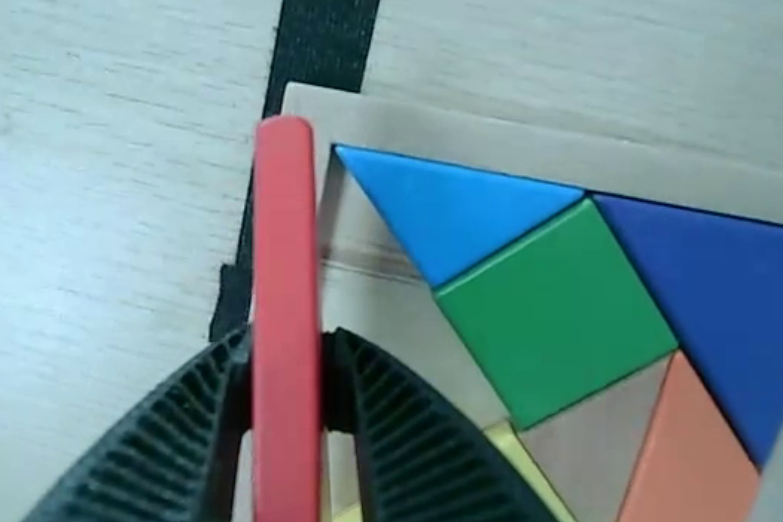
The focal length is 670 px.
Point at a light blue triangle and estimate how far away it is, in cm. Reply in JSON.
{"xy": [441, 204], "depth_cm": 13.5}
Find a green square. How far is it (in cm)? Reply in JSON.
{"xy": [553, 307], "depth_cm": 13.5}
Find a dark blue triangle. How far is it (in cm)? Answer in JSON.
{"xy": [731, 287], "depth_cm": 13.1}
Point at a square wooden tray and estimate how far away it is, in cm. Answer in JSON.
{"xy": [493, 143], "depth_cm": 13.4}
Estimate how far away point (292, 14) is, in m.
0.14
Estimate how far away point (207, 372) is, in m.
0.12
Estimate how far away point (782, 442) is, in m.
0.14
